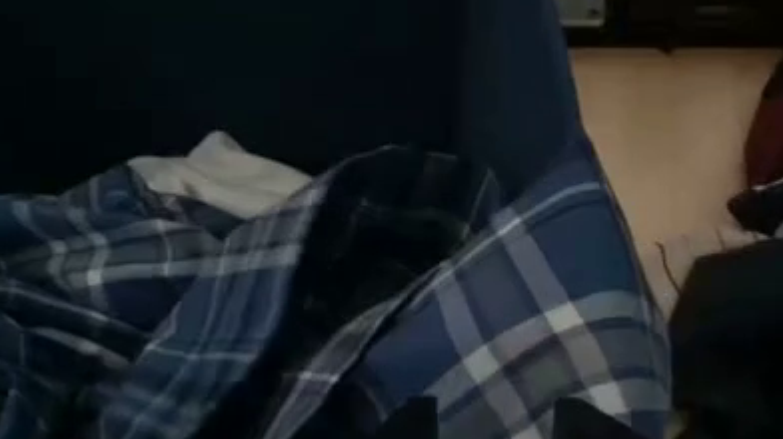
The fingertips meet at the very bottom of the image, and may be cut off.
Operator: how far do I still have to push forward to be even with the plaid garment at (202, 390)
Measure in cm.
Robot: 6 cm
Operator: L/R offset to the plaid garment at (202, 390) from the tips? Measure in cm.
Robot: Left by 8 cm
